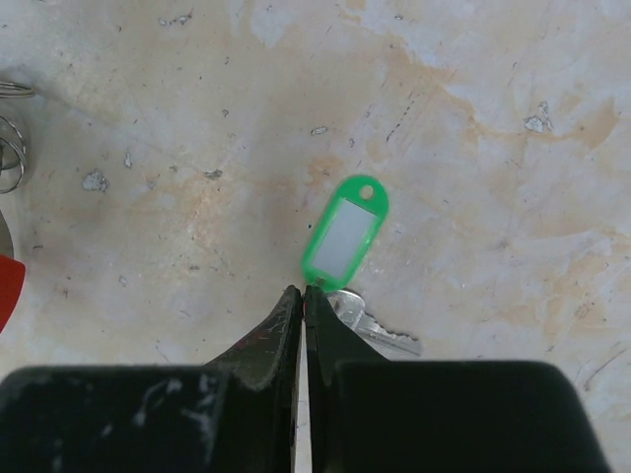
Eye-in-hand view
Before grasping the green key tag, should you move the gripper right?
Yep
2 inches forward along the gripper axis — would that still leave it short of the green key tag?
Nope
